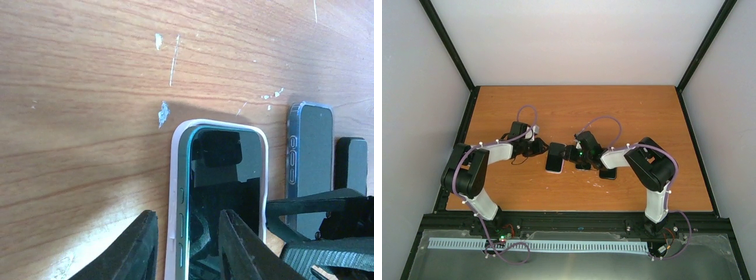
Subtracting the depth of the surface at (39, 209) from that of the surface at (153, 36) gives 3 centimetres.
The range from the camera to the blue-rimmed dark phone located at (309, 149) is 21 centimetres.
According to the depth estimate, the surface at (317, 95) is 24 centimetres from the camera.
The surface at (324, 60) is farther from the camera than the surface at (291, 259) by 13 centimetres.
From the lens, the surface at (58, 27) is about 9 centimetres away.
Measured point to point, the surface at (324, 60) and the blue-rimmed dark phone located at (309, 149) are 11 centimetres apart.
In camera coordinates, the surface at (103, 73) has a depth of 10 centimetres.
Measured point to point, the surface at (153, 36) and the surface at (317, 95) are 20 centimetres apart.
